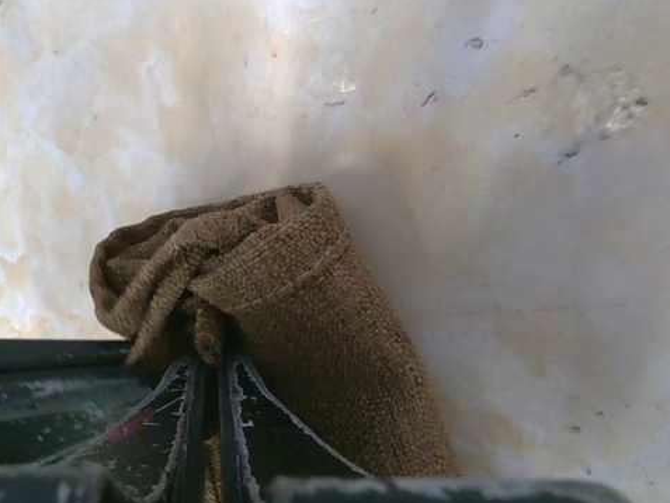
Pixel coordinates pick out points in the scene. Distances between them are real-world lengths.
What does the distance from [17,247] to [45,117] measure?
0.055 metres

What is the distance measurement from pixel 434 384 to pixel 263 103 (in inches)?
2.80

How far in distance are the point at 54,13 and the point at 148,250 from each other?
8.4 centimetres

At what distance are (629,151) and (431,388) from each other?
58 mm

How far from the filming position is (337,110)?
12.7 cm

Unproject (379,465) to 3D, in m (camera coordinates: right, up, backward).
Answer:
(0.009, -0.044, -0.127)

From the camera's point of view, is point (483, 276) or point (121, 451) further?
point (483, 276)

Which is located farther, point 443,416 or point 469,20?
point 443,416

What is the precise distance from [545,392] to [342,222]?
0.050m

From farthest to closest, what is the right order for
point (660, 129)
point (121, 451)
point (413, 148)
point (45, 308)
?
point (45, 308) > point (413, 148) > point (660, 129) > point (121, 451)

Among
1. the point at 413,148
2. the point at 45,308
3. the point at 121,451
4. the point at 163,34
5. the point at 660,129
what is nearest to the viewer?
the point at 121,451

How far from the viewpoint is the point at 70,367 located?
114 mm

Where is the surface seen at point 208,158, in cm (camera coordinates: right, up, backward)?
(-3.1, 2.3, -14.8)

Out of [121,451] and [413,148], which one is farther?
[413,148]

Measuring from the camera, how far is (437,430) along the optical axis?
12.9cm

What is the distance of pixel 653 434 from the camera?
0.112 m

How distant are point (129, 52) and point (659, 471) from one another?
0.147 m

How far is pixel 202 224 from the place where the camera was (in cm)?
12.7

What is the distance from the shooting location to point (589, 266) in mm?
110

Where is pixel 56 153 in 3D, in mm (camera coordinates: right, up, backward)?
(-87, 31, -180)

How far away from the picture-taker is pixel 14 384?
106 millimetres

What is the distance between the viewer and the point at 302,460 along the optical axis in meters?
0.078

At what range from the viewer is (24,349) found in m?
0.111
